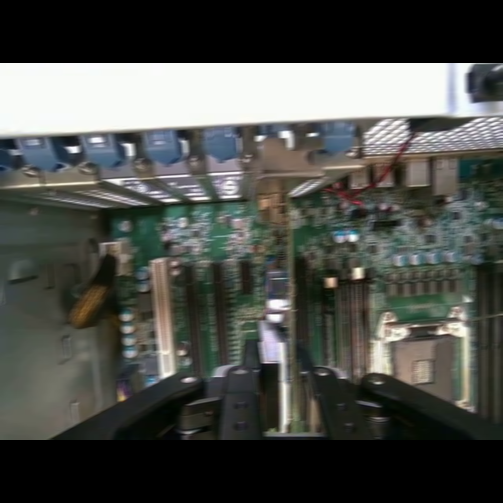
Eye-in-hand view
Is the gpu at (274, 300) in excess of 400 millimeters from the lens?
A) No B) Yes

A) No

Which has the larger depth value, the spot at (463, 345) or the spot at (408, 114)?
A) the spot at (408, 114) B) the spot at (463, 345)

B) the spot at (463, 345)

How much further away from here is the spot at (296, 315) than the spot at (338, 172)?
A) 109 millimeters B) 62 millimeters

A) 109 millimeters

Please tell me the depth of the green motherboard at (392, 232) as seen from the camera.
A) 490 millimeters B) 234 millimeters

B) 234 millimeters

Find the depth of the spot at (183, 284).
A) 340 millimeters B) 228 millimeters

B) 228 millimeters

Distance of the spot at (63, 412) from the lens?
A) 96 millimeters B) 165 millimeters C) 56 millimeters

B) 165 millimeters

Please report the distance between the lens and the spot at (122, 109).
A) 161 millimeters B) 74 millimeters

B) 74 millimeters

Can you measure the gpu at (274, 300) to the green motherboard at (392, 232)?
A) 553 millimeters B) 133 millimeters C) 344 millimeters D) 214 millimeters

B) 133 millimeters

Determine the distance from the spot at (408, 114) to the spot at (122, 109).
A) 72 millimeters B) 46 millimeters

A) 72 millimeters

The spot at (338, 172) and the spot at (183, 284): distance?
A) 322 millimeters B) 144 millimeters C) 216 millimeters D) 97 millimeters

B) 144 millimeters

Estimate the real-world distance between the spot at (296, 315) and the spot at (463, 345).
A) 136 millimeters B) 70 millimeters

A) 136 millimeters

